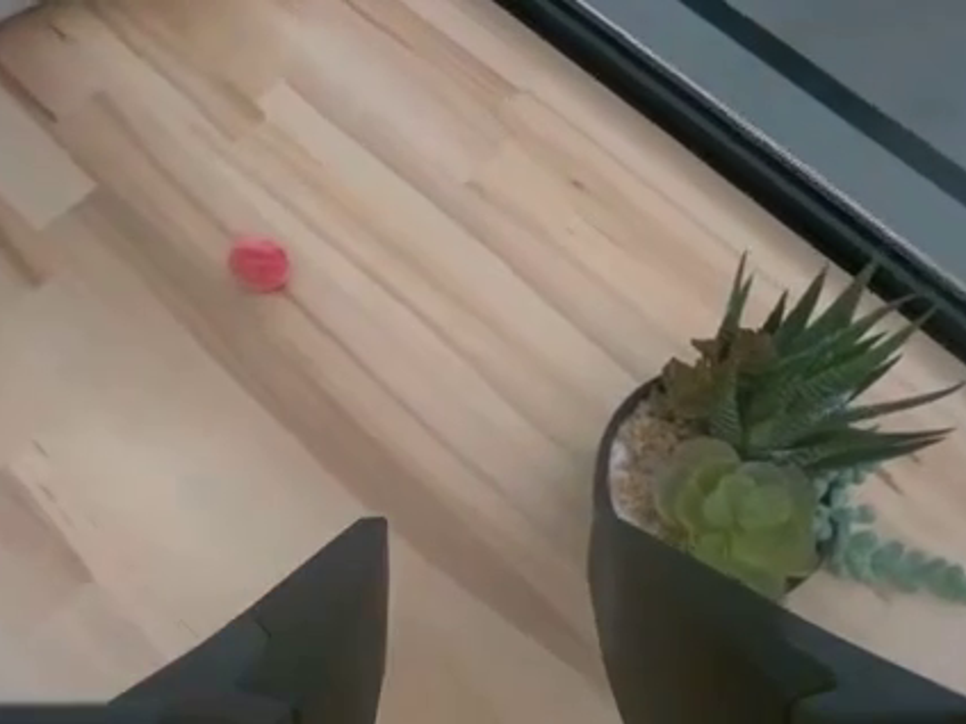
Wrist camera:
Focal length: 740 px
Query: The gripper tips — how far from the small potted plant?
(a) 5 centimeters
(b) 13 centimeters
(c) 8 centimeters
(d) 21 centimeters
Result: d
